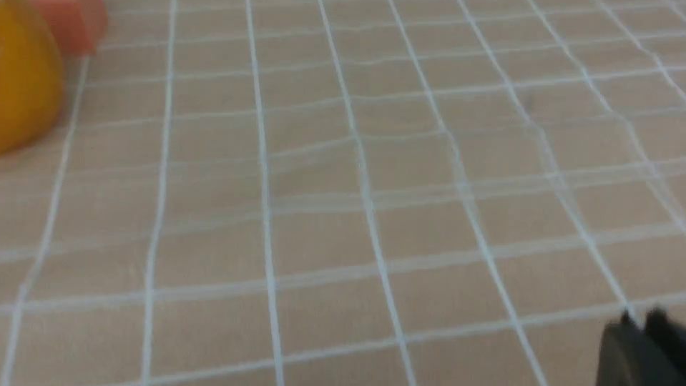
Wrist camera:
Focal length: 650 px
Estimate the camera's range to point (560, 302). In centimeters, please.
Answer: 25.1 centimeters
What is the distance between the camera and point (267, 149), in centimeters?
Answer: 32.8 centimeters
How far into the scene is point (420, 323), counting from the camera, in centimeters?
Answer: 24.7 centimeters
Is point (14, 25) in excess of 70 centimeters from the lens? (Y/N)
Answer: N
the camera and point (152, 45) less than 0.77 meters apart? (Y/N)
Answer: Y
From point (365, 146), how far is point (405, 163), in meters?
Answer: 0.024 meters
